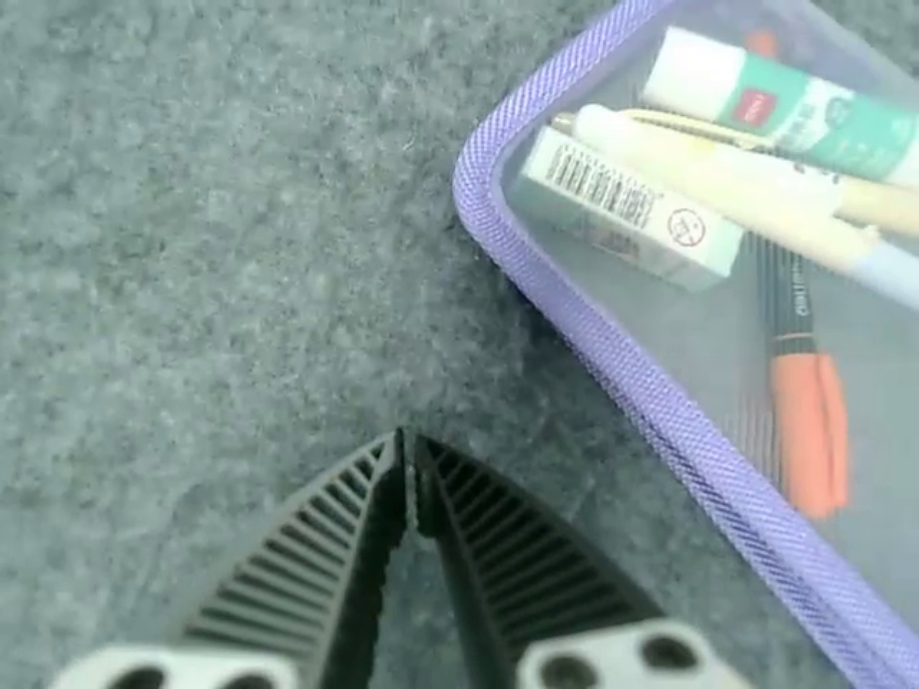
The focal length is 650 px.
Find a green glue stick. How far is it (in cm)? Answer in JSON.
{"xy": [814, 121], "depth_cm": 16.7}
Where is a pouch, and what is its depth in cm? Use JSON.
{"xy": [684, 345], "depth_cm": 17.3}
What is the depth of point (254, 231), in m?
0.156
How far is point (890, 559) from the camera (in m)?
0.171
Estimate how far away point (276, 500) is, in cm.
14.2
